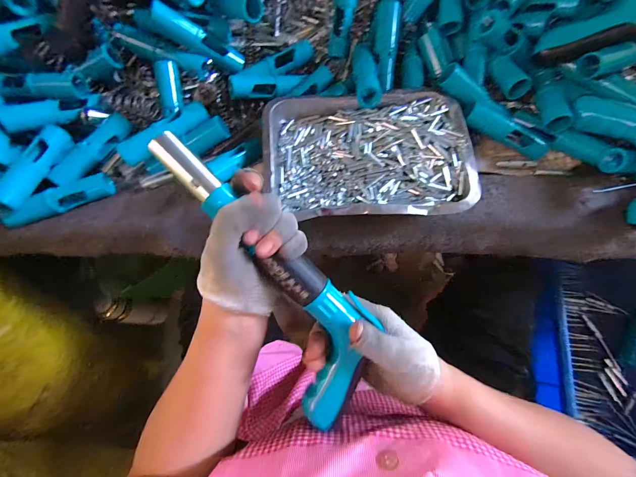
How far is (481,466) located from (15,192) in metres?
0.531

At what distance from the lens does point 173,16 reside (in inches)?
13.98

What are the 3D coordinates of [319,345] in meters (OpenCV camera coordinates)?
(0.001, 0.093, 0.249)

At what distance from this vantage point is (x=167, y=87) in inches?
15.36

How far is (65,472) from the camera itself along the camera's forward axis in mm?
584

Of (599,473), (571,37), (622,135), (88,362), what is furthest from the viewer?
(88,362)

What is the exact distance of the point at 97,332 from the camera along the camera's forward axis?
2.213 ft

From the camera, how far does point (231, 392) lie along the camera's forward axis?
0.271m

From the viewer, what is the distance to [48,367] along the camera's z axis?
1.878 feet

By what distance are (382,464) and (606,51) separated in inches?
21.97

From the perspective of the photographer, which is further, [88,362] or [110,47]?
[88,362]

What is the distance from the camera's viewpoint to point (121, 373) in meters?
0.728

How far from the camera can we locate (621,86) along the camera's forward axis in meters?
0.380

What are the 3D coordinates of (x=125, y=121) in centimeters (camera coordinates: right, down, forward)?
(-26.9, -16.4, 39.8)

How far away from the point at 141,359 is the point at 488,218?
88.0 cm

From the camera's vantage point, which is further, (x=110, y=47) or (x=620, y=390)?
(x=620, y=390)

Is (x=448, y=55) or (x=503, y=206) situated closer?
(x=503, y=206)

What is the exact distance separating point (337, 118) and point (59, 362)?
727 mm

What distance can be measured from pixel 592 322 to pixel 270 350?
0.675 m

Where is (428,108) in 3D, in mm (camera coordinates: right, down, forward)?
(145, -170, 374)

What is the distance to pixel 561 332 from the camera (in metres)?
0.487

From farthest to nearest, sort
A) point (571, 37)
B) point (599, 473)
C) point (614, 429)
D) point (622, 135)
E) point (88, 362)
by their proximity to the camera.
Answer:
point (88, 362)
point (614, 429)
point (571, 37)
point (622, 135)
point (599, 473)

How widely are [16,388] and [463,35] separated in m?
0.959
